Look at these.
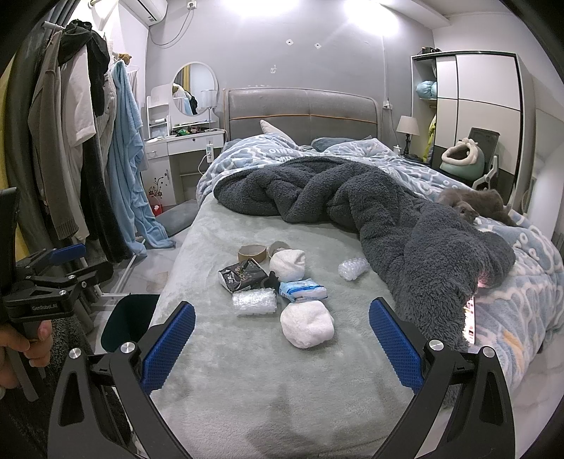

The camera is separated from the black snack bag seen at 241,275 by 14 inches.
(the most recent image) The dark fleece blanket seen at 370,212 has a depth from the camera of 16 inches.
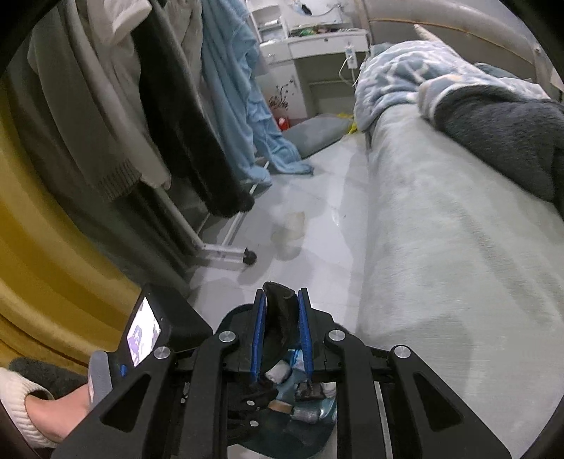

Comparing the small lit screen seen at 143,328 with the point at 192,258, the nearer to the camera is the small lit screen seen at 143,328.
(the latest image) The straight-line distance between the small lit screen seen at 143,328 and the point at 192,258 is 31 inches.
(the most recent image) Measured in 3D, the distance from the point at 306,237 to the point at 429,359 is 26 inches.
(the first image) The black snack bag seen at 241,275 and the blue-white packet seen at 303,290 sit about 5 inches from each other.
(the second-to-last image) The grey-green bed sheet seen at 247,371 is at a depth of 9 inches.
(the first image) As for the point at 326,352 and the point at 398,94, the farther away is the point at 398,94.
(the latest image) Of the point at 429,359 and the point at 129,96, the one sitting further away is the point at 129,96.
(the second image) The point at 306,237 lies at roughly 30 inches from the camera.
